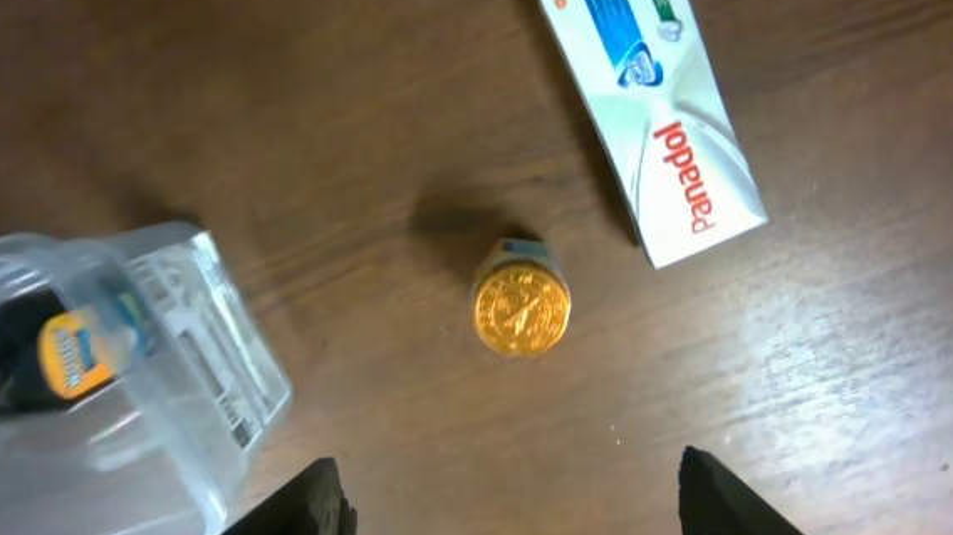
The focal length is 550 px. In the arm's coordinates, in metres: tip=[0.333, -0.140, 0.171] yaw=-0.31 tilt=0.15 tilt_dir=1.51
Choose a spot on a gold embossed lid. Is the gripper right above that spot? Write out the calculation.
Gold embossed lid: at (520, 297)
Where the gripper would land: (501, 285)
Error right in the picture ≈ 0.007 m
Error up in the picture ≈ -0.005 m
Picture right, in the arm's axes = (cos(yaw), sin(yaw)) = (cos(-0.31), sin(-0.31)) = (0.952, -0.305)
Picture up, in the arm's axes = (-sin(yaw), cos(yaw)) = (0.305, 0.952)
Move = error right × picture right + error up × picture up = 0.007 × (0.952, -0.305) + (-0.005) × (0.305, 0.952) = (0.005, -0.007) m
New position = tip + move = (0.333, -0.140) + (0.005, -0.007) = (0.338, -0.147) m
Length of the move = √(0.005² + (-0.007)²) = 0.009 m
Lined up (within 0.02 m)? 0.009 < 0.02, so yes
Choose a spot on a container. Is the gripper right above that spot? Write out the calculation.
Container: at (99, 483)
Where the gripper would land: (501, 285)
Error right in the picture ≈ -0.201 m
Error up in the picture ≈ -0.111 m
Picture right, in the arm's axes = (cos(yaw), sin(yaw)) = (cos(-0.31), sin(-0.31)) = (0.952, -0.305)
Picture up, in the arm's axes = (-sin(yaw), cos(yaw)) = (0.305, 0.952)
Move = error right × picture right + error up × picture up = -0.201 × (0.952, -0.305) + (-0.111) × (0.305, 0.952) = (-0.225, -0.044) m
New position = tip + move = (0.333, -0.140) + (-0.225, -0.044) = (0.108, -0.184) m
Length of the move = √((-0.225)² + (-0.044)²) = 0.229 m
Lined up (within 0.02 m)? 0.229 ≥ 0.02, so no
